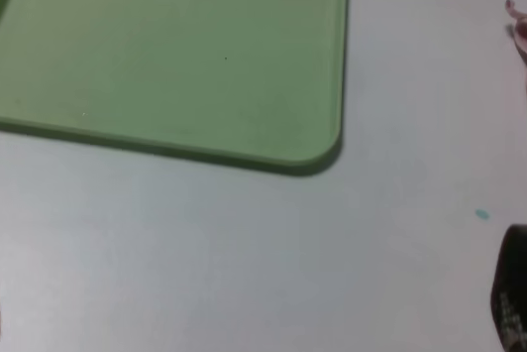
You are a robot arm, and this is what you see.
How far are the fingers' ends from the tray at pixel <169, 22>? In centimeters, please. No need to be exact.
34
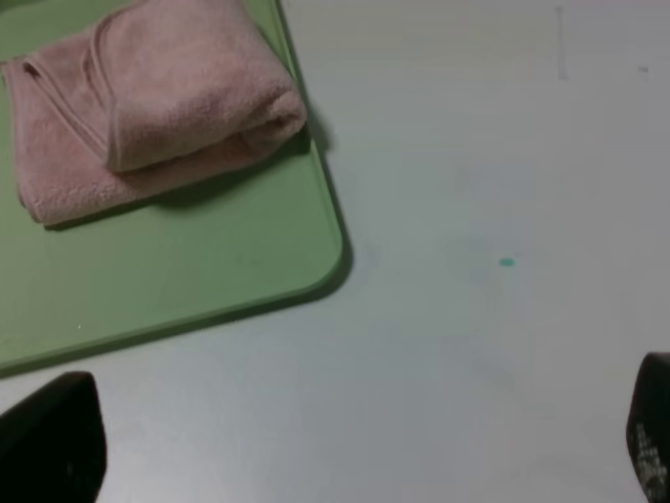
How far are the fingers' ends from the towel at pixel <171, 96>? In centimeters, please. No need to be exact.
33
